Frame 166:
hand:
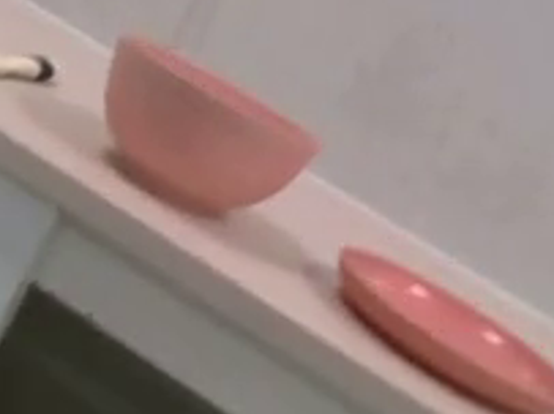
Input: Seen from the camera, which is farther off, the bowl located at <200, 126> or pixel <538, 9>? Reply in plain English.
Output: The more distant is pixel <538, 9>.
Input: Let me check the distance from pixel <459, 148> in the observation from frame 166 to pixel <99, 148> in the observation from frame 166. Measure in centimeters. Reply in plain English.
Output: Best guess: 54.9cm.
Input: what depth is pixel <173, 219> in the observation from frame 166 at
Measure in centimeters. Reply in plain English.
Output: Somewhere near 49.3cm.
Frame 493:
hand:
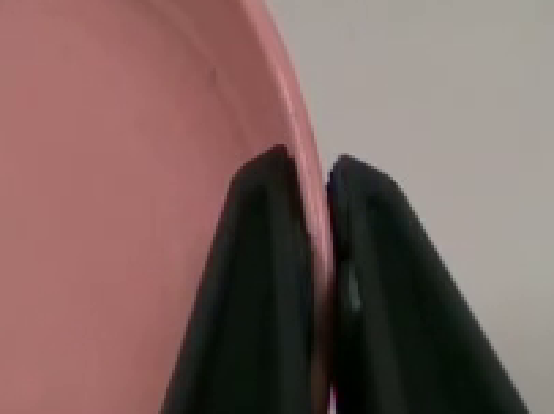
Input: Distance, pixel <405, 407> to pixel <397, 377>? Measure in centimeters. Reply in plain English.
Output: Around 0.3cm, point to point.
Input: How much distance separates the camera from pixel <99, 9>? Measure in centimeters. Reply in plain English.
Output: Somewhere near 14.9cm.
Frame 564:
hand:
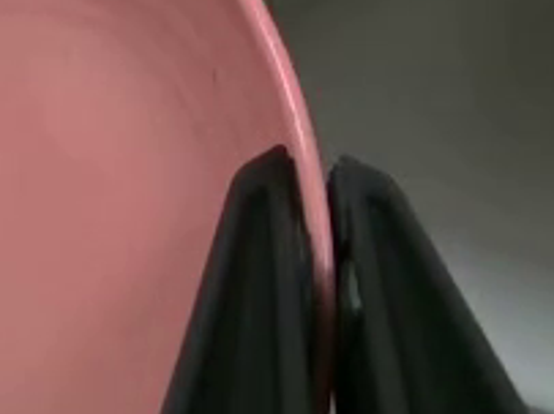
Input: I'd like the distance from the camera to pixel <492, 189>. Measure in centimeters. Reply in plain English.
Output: 55.9cm from the camera.
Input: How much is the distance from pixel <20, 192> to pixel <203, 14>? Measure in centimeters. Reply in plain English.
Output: Close to 5.1cm.
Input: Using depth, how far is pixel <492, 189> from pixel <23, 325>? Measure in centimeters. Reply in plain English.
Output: About 43.9cm, straight-line.
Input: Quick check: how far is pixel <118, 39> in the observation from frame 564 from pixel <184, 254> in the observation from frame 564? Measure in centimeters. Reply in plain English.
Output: I get 3.8cm.
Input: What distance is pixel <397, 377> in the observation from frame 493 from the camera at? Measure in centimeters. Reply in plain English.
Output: Approximately 8.6cm.
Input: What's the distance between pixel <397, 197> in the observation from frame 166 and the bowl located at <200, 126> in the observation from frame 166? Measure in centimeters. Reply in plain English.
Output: roughly 56.4cm
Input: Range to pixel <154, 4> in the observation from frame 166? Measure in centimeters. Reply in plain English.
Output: Roughly 108.9cm from the viewpoint.
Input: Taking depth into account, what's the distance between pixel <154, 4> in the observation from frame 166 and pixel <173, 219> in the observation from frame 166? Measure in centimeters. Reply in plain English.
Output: That's roughly 65.6cm.
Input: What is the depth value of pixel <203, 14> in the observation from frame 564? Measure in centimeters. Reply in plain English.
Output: The camera is 13.7cm from pixel <203, 14> in the observation from frame 564.
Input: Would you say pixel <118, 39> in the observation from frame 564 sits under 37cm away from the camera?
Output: Yes.
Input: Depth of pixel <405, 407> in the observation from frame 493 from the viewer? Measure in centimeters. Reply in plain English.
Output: 8.5cm.
